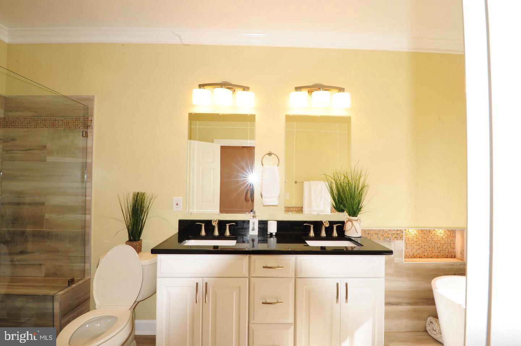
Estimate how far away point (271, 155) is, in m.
1.908
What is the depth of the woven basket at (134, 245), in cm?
181.3
